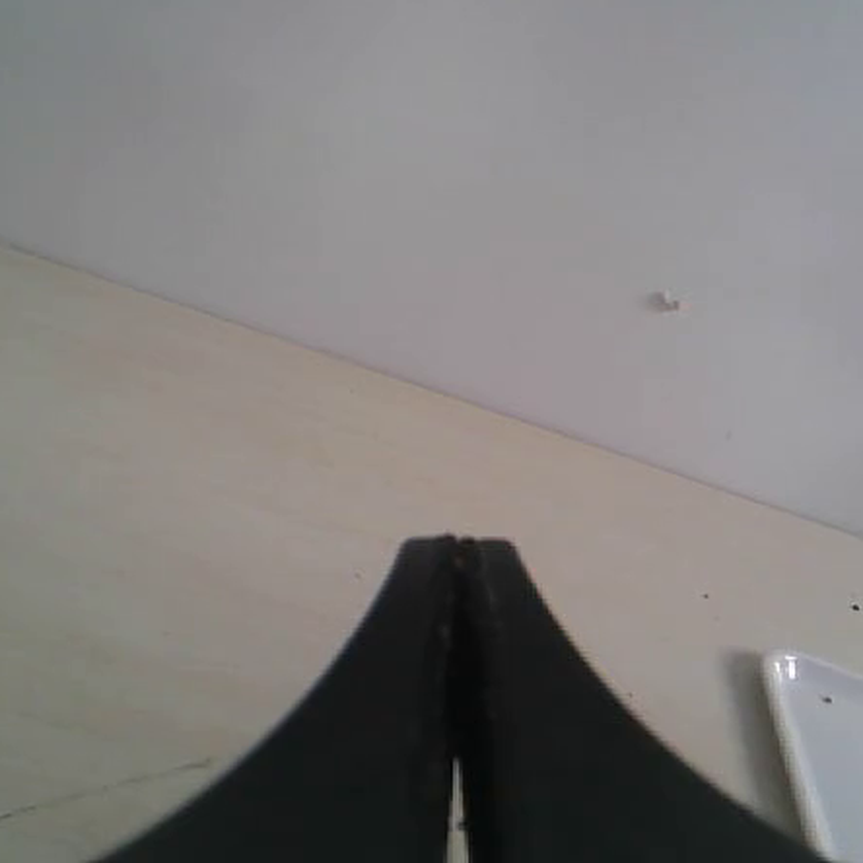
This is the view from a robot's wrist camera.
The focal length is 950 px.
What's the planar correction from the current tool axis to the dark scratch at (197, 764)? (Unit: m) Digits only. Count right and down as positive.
[-0.10, 0.19]

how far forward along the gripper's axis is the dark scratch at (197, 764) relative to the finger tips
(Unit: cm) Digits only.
18

